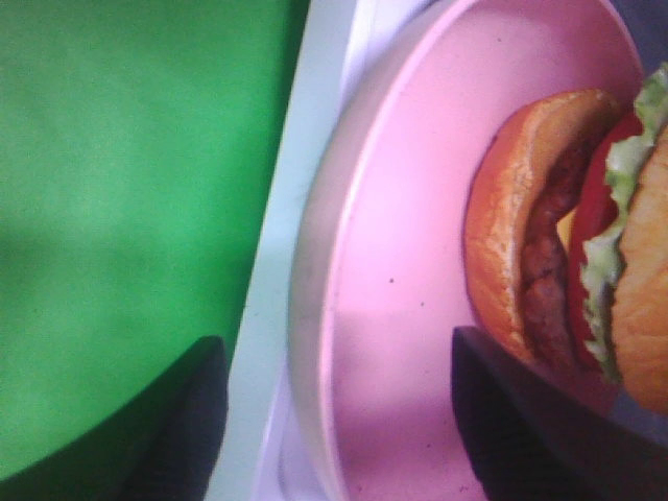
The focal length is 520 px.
Question: Please compute the straight-line distance between the plate near (407, 262) and the burger near (543, 240). Tell me briefly.
Answer: Estimated: 1.9 in.

Question: Please compute the straight-line distance between the point at (624, 197) and the point at (604, 180). Tell me briefly.
Answer: Estimated: 0.3 in.

Question: Please compute the straight-line distance between the point at (246, 192) and the point at (198, 36). Tell me briefly.
Answer: Estimated: 2.2 in.

